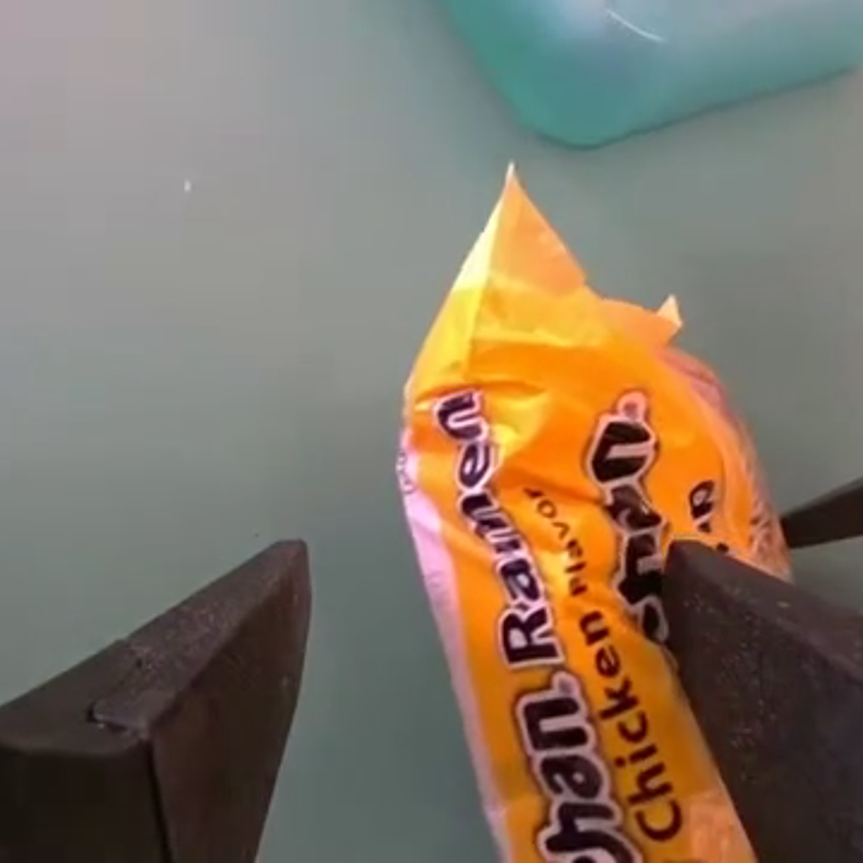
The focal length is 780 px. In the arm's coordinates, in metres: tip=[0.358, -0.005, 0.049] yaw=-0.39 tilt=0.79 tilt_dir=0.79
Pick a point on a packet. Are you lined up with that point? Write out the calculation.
Packet: pixel (569, 564)
Where the gripper would land if it went straight down: (490, 574)
Offset right in the image ≈ 0.009 m
Offset up in the image ≈ 0.000 m
Image right, in the arm's axes = (cos(yaw), sin(yaw)) = (cos(-0.39), sin(-0.39)) = (0.925, -0.380)
Image up, in the arm's axes = (-sin(yaw), cos(yaw)) = (0.380, 0.925)
Move = offset right · image right + offset up · image up = 0.009 · (0.925, -0.380) + 0.000 · (0.380, 0.925) = (0.008, -0.003) m
Goal = tip + move = (0.358, -0.005) + (0.008, -0.003) = (0.366, -0.008) m
Distance to move = √(0.008² + (-0.003)²) = 0.009 m
Lined up (within 0.02 m)? 0.009 < 0.02, so yes
